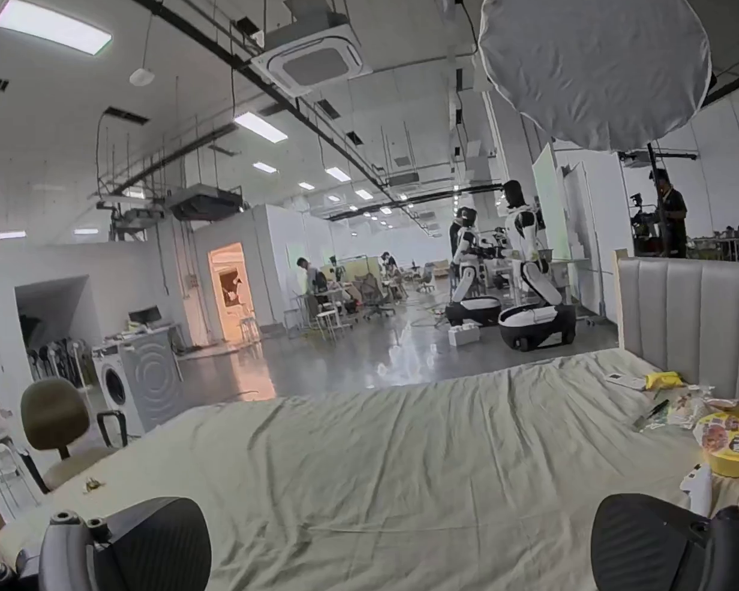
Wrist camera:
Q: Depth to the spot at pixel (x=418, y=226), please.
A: roughly 296.4 in
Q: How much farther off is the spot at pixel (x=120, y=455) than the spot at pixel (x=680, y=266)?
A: roughly 12.9 in
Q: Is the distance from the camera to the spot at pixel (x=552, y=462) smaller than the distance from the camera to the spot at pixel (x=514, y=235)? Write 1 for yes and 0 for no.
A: 1
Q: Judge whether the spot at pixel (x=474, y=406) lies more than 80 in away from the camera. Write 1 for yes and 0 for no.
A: 0
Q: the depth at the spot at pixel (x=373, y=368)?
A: roughly 137.9 in
